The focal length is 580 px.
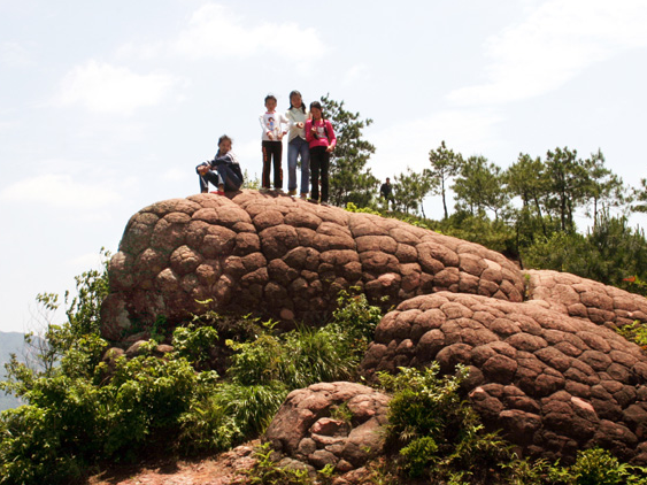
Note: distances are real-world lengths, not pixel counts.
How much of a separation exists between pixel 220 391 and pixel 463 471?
3.05 metres

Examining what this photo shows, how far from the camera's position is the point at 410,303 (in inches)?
284

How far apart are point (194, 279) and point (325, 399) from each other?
2.87m

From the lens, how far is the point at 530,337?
634 cm

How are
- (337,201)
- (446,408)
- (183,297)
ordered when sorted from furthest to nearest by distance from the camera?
(337,201) → (183,297) → (446,408)

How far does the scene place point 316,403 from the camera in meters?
6.18

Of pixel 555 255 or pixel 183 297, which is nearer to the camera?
pixel 183 297

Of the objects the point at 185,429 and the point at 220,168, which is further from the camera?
the point at 220,168

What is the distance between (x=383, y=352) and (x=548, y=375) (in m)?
1.84

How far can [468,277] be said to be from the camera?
861cm

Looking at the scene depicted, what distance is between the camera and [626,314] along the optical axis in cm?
825

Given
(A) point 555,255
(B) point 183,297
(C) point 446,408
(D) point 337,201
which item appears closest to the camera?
(C) point 446,408

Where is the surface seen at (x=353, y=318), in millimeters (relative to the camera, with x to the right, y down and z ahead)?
(409, 1047, 7981)

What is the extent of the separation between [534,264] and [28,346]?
12.1 m

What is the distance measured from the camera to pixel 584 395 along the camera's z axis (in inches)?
230

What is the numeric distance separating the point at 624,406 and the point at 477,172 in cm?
2352

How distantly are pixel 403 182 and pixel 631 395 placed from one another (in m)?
20.6

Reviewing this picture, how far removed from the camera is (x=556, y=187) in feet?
95.1

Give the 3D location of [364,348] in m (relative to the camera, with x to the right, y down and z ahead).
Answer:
(0.54, 1.38, 7.58)

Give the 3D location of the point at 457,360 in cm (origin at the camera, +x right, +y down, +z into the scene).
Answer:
(142, 124, 614)

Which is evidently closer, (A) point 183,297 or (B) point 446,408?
(B) point 446,408

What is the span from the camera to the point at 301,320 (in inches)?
323

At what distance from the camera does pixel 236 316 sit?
811cm
